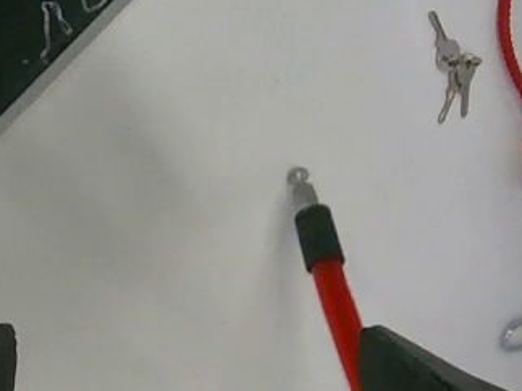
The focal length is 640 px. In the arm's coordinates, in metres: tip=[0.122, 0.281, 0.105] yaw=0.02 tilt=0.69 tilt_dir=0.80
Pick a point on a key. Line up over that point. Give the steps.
Key: at (446, 47)
Going straight down, the gripper lands at: (44, 214)
Gap right in the picture ≈ 0.204 m
Gap up in the picture ≈ 0.050 m
Picture right, in the arm's axes = (cos(yaw), sin(yaw)) = (cos(0.02), sin(0.02)) = (1.000, 0.020)
Picture up, in the arm's axes = (-sin(yaw), cos(yaw)) = (-0.020, 1.000)
Move = gap right × picture right + gap up × picture up = 0.204 × (1.000, 0.020) + 0.050 × (-0.020, 1.000) = (0.203, 0.054) m
Target = tip + move = (0.122, 0.281) + (0.203, 0.054) = (0.325, 0.335) m
Distance to move = √(0.203² + 0.054²) = 0.210 m
Lined up before the move (within 0.02 m)? 0.210 ≥ 0.02, so no
